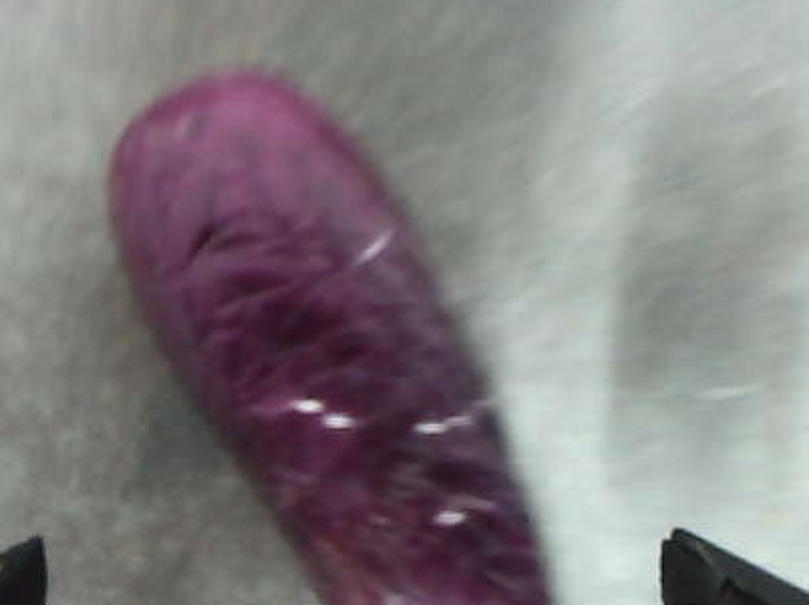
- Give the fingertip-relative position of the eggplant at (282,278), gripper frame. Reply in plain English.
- Should be 0.4 in to the left, 1.7 in up and 0.1 in back.
